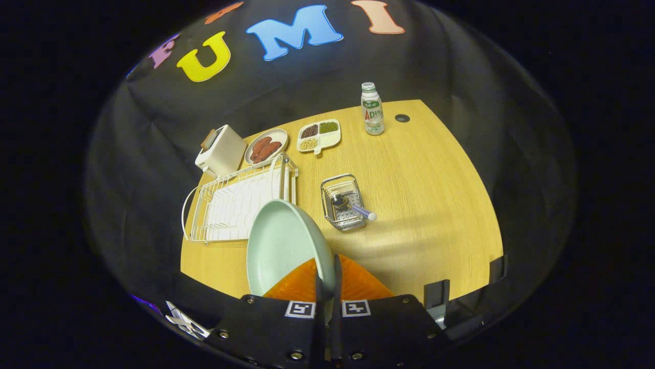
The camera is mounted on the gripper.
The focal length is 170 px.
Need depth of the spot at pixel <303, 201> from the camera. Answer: Approximately 44.0 cm
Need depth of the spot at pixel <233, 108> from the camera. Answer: Approximately 61.0 cm
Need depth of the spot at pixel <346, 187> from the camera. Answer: Approximately 41.0 cm
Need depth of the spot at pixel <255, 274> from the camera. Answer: Approximately 21.0 cm
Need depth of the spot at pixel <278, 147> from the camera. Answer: Approximately 59.2 cm
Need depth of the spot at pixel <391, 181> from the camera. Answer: Approximately 39.6 cm
